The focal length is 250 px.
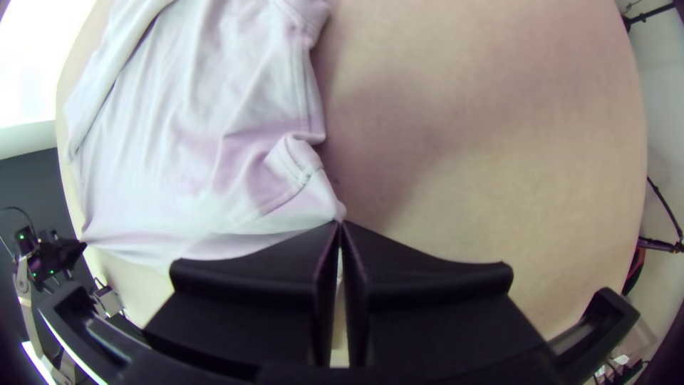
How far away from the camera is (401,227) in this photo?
0.478 feet

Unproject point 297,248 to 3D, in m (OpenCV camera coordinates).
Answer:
(-0.012, 0.025, 0.067)

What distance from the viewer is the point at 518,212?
4.94 inches

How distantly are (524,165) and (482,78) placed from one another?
0.060m

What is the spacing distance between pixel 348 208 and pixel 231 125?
92mm

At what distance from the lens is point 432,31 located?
0.123 m

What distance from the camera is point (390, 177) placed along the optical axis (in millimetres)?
143

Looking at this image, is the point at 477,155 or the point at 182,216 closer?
the point at 477,155

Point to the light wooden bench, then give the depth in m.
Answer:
(491, 142), 0.125 m

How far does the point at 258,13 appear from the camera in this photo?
14.5cm

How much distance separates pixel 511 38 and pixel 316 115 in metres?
0.134

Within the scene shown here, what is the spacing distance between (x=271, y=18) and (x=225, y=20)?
45mm

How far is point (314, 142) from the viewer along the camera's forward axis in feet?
0.475

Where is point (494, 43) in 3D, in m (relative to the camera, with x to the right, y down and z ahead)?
(0.093, -0.072, 0.114)

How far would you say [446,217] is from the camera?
0.453ft

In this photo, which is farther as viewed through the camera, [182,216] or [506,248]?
[182,216]

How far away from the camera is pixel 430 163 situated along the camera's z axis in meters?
0.136

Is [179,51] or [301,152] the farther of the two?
[179,51]
